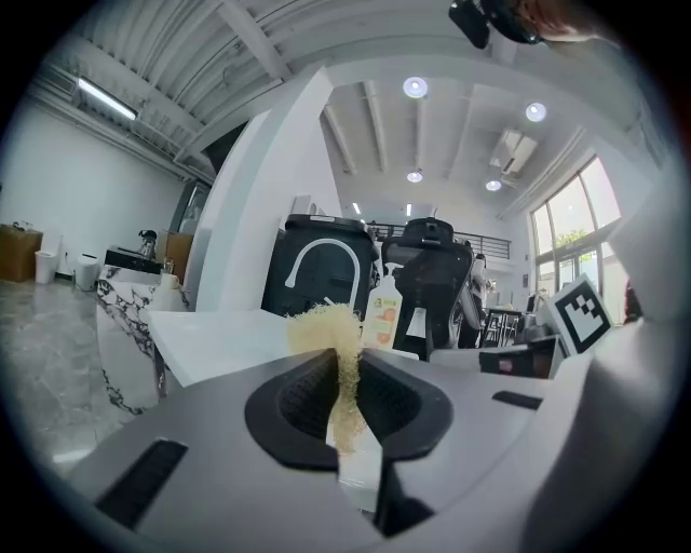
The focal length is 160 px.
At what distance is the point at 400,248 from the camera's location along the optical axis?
0.878m

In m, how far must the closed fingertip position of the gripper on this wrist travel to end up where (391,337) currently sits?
0.377

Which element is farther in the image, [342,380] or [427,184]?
[427,184]

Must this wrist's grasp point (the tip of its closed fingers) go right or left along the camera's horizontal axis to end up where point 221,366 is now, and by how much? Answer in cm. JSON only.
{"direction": "left", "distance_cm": 30.3}

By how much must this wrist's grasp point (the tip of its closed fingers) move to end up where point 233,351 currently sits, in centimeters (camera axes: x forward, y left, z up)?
(28.9, 33.0, -18.5)

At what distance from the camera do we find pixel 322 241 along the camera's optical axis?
0.508 metres

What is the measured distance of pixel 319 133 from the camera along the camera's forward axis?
248.2 centimetres

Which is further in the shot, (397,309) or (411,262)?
(411,262)

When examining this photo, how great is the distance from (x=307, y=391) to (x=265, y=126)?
1.148m

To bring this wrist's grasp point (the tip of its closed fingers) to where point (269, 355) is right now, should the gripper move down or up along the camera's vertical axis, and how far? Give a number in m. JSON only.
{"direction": "down", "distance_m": 0.220}

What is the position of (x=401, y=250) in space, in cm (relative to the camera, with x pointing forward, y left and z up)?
(87.4, -32.5, 11.7)

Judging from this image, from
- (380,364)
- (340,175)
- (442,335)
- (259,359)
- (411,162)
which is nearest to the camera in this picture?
(380,364)

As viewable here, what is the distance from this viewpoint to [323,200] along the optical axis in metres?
3.012

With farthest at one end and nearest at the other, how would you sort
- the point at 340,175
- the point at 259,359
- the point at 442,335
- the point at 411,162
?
the point at 340,175 → the point at 411,162 → the point at 442,335 → the point at 259,359

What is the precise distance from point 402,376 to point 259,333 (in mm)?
626

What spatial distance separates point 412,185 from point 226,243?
6.947 m

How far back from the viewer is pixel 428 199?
5890mm

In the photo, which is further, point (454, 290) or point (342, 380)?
point (454, 290)

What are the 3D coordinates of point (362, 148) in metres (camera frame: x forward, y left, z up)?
(5.283, -0.733, 4.640)

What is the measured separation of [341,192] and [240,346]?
7275 millimetres

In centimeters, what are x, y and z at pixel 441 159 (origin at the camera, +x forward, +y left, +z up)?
(466.0, -354.1, 403.6)

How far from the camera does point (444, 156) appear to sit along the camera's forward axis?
14.730 ft

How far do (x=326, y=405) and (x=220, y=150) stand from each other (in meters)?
3.187

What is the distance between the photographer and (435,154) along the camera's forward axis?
4586mm

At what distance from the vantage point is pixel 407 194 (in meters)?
6.052

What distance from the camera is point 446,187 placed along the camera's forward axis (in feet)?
17.643

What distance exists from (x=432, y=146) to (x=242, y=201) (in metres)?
6.460
